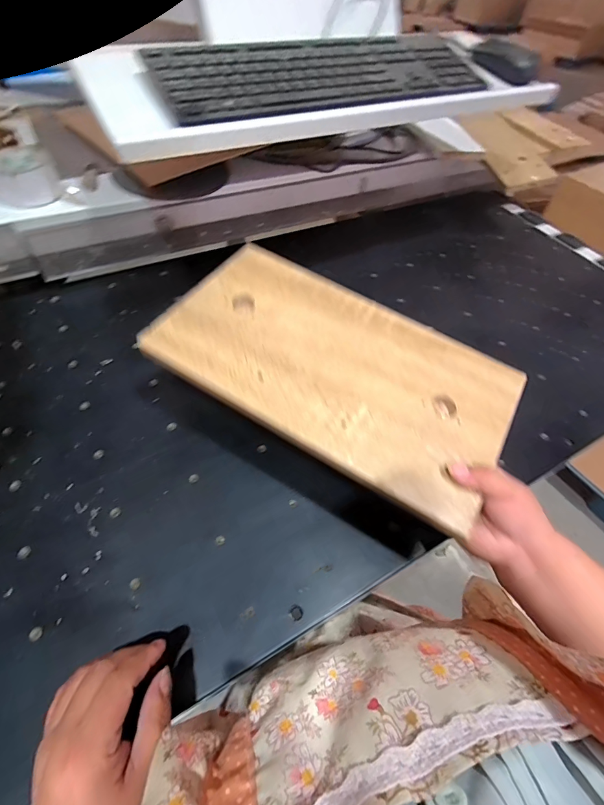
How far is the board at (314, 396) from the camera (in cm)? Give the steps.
Opposite edges: (153, 321), (479, 514)
Real size: about 39.8 cm
Size in the image = sqrt((479 - 153)^2 + (514 - 321)^2) = 379 px
Focal length: about 380 px
Distance = focal length * real size / size in the image = 380 * 39.8 / 379 = 39.9 cm
